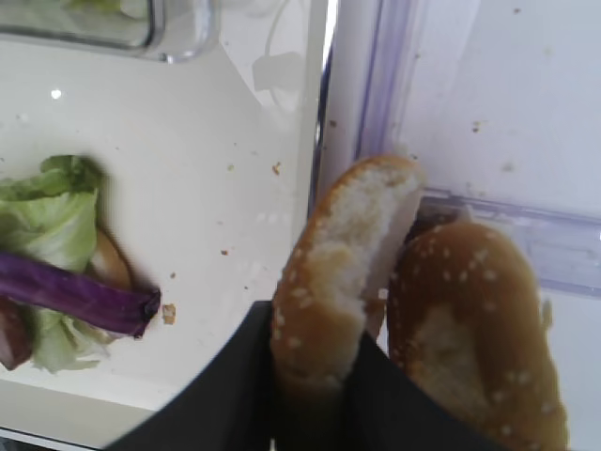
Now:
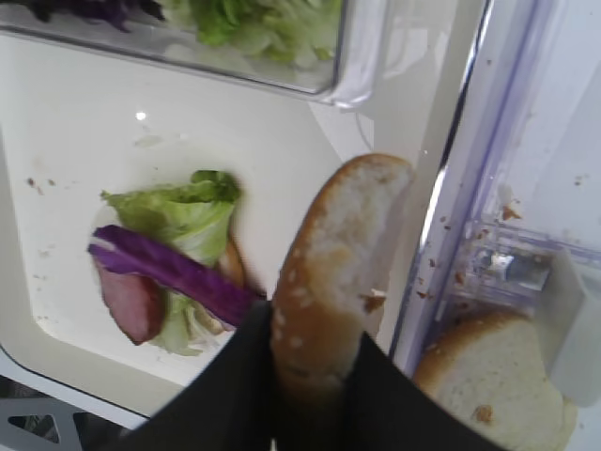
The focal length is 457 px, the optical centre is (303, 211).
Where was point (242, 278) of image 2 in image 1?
[128, 276]
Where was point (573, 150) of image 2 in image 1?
[467, 93]
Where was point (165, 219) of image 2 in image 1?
[17, 220]
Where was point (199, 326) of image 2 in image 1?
[83, 337]
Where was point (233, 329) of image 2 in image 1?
[125, 336]
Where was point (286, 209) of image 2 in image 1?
[164, 192]
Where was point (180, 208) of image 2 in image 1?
[33, 205]
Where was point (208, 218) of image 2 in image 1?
[65, 214]
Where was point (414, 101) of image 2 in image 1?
[286, 50]
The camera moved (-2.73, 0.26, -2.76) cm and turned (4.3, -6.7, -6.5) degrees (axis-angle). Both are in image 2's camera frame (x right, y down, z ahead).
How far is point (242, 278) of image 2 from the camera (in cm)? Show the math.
Match in image 1: (128, 276)
Lens distortion: small
With the camera's turn undone = (128, 276) rotated by (-4.3, 6.7, 6.5) degrees = (177, 291)
Parallax in x = 177 - 242 = -65 px
Pixels from centre = 177 - 303 = -126 px
Depth = (focal length · move right - pixels from centre · move ahead) / parallax = (457 · (-2.73) - (-126) · (-2.76)) / (-65) = (-1247.61 - 347.76) / (-65) = -1595.37 / (-65) = 24.5 cm
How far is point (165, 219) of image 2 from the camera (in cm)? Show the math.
Match in image 1: (17, 220)
Lens distortion: small
With the camera's turn undone = (17, 220) rotated by (-4.3, 6.7, 6.5) degrees = (85, 225)
Parallax in x = 85 - 165 = -80 px
Pixels from centre = 85 - 303 = -218 px
Depth = (focal length · move right - pixels from centre · move ahead) / parallax = (457 · (-2.73) - (-218) · (-2.76)) / (-80) = (-1247.61 - 601.68) / (-80) = -1849.29 / (-80) = 23.1 cm
